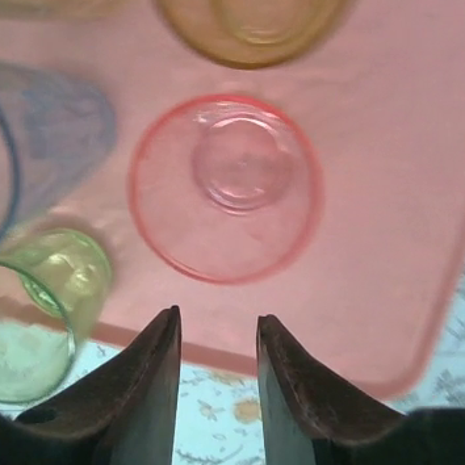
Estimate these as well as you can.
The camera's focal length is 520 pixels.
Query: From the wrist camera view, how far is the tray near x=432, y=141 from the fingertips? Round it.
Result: 20 cm
